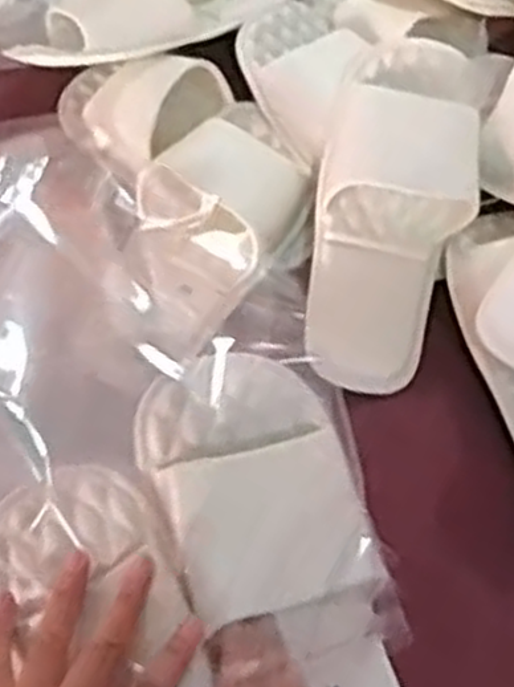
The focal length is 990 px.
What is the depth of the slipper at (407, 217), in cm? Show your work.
Opposite edges: (412, 39), (378, 395)
True size across the view ≈ 23.9 cm
Apparent size = sqrt((412 - 378)^2 + (395 - 39)^2) = 358 px
Depth = focal length * true size / apparent size = 990 * 23.9 / 358 = 66.1 cm
